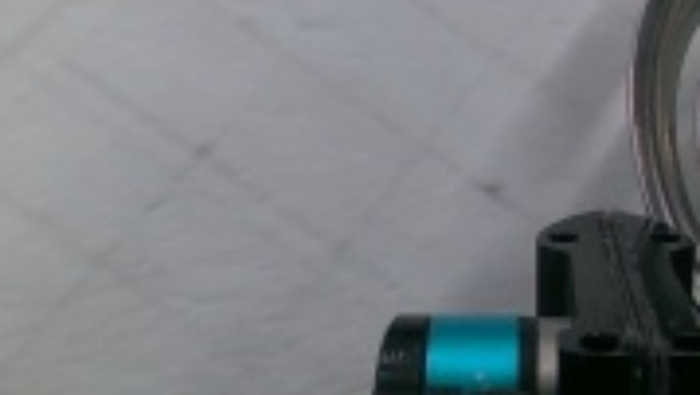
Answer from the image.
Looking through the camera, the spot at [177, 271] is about 11.8 centimetres away.
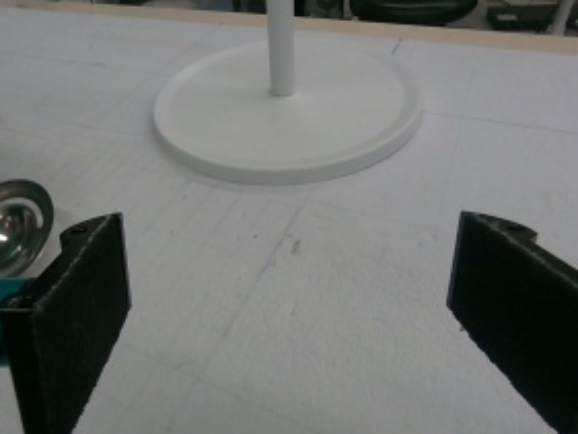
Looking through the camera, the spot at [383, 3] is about 111.3 centimetres away.
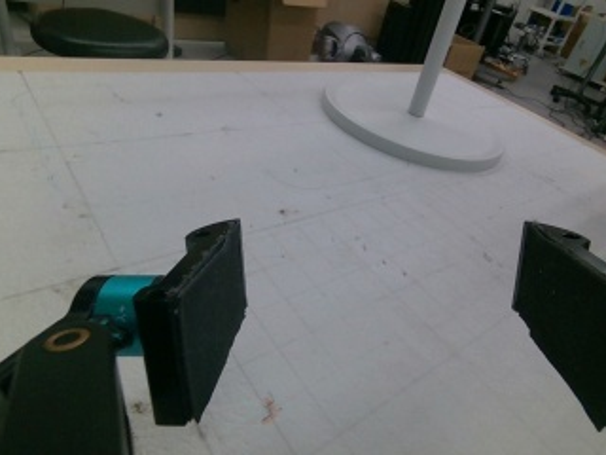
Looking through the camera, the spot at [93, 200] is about 25.4 centimetres away.
